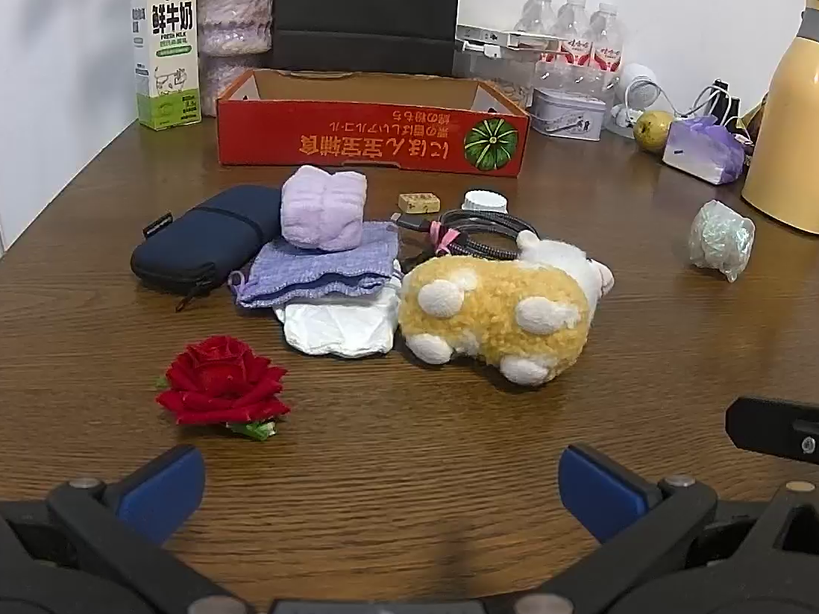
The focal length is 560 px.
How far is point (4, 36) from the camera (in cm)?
69.4
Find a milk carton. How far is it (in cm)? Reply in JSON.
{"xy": [165, 50], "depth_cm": 62.6}
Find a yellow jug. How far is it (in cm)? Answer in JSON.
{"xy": [812, 113], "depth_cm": 50.1}
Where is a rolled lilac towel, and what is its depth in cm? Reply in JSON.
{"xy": [324, 207], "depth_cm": 35.9}
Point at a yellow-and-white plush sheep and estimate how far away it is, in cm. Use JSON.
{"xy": [499, 310], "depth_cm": 27.0}
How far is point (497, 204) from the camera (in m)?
0.46
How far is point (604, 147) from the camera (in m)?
0.77
